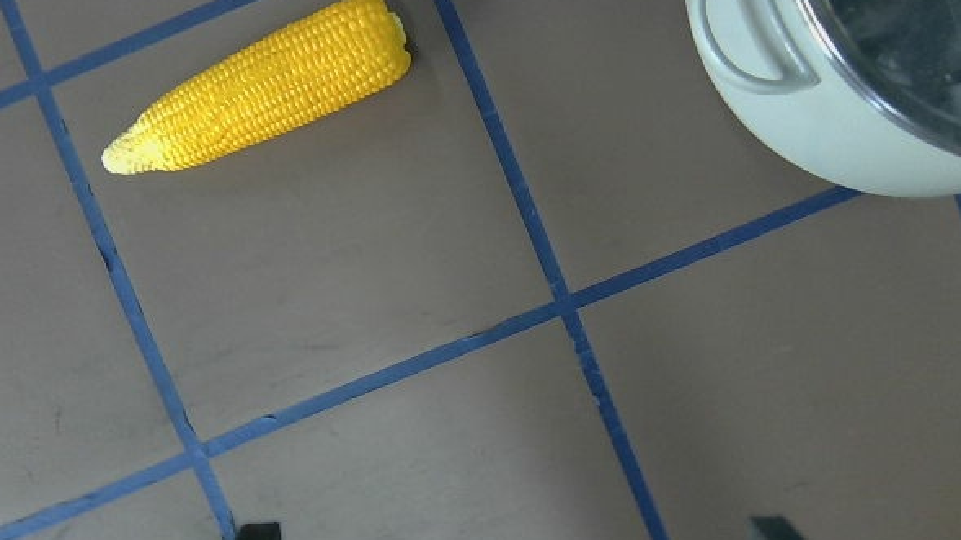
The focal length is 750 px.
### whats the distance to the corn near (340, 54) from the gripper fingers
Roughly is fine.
12 inches

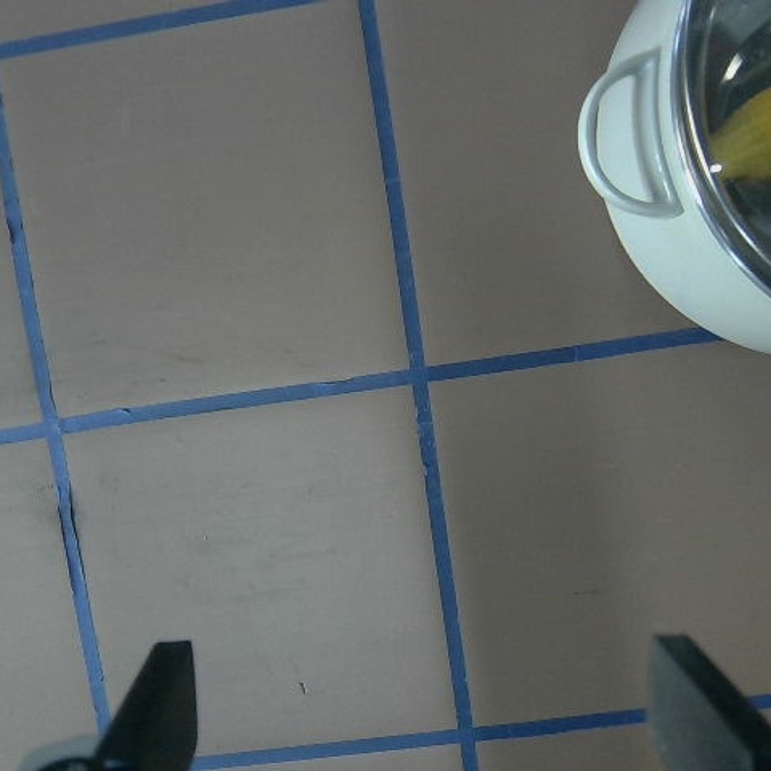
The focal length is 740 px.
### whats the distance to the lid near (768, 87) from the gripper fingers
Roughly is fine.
14 inches

